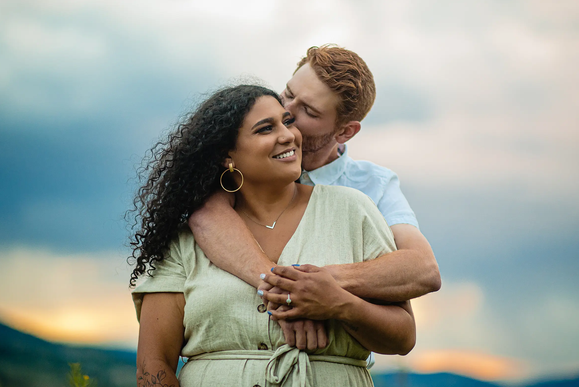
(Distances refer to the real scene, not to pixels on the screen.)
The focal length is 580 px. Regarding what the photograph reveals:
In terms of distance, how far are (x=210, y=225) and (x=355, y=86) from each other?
1.37 m

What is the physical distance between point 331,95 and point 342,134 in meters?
0.33

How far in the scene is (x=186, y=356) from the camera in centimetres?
263

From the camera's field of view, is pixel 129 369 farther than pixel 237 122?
Yes

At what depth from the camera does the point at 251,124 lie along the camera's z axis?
2.77 m

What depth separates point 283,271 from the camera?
2326mm

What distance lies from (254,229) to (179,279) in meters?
0.42

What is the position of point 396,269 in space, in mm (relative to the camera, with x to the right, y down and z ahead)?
(456, 321, 2451)

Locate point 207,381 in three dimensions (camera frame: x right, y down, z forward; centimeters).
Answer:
(-35, 80, 246)

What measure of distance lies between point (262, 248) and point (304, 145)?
100 centimetres

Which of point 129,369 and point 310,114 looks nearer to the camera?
point 310,114

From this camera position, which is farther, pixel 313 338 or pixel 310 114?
pixel 310 114

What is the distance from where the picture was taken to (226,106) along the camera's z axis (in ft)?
9.27

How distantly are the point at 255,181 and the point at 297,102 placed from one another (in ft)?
2.57

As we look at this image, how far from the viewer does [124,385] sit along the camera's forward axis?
200 inches

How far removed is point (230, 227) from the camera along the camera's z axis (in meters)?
2.61

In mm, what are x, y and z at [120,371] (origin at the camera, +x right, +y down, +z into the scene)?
(-1513, 1591, 5188)

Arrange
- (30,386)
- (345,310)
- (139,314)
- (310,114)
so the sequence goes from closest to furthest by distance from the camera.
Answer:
(345,310)
(139,314)
(310,114)
(30,386)

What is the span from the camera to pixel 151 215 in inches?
111

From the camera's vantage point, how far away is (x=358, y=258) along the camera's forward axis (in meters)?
2.58

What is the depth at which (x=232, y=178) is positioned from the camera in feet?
9.55

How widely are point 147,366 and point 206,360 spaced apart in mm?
255

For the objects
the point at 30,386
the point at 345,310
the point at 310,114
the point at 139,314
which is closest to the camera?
the point at 345,310
